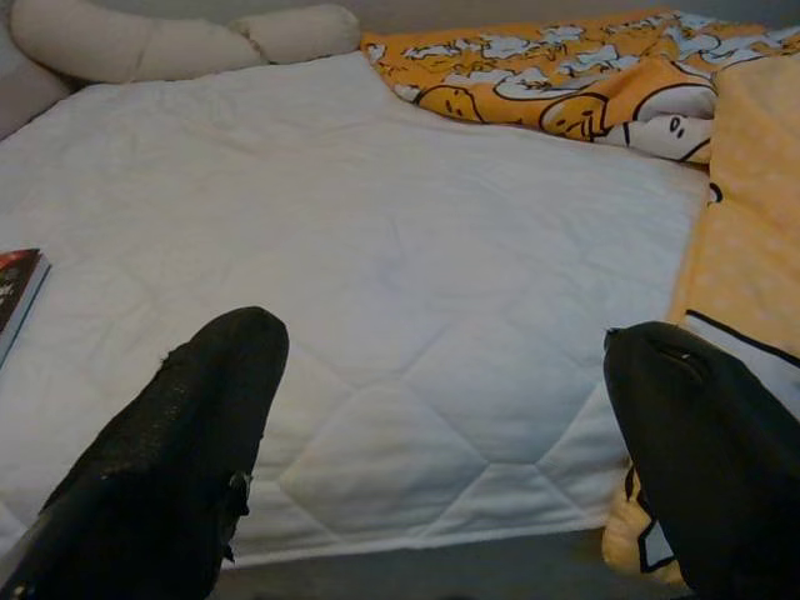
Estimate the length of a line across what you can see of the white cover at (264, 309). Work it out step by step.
Actual span ≈ 56.7 cm
Opposite edges: (33, 309), (665, 309)
Apparent span = 665 - 33 = 632 px
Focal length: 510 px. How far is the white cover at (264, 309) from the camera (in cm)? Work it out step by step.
Distance from the camera = focal length × actual span / apparent span = 510 × 56.7 / 632 = 45.8 cm
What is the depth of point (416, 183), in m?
0.639
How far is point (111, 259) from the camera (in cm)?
54.4
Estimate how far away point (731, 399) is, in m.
0.069
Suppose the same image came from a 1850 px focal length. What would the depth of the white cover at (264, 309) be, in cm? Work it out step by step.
Distance from the camera = focal length × actual span / apparent span = 1850 × 56.7 / 632 = 166.0 cm
